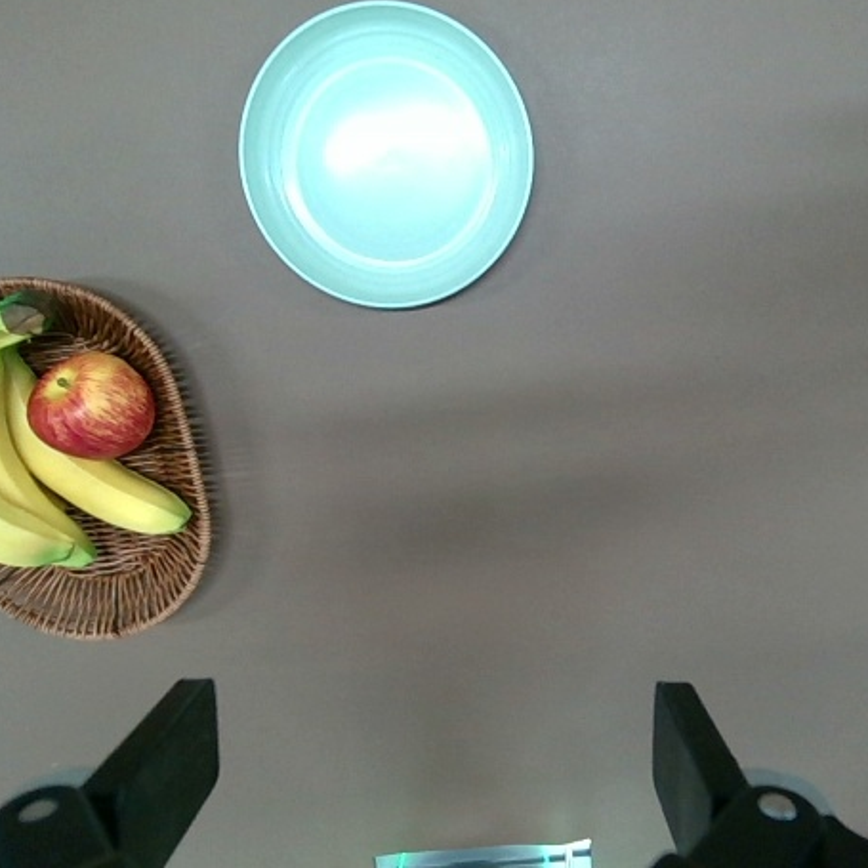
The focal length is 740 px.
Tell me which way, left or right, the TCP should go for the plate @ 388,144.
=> left
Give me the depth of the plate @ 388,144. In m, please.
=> 0.512 m
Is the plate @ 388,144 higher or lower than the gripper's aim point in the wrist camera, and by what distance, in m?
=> 0.221 m up
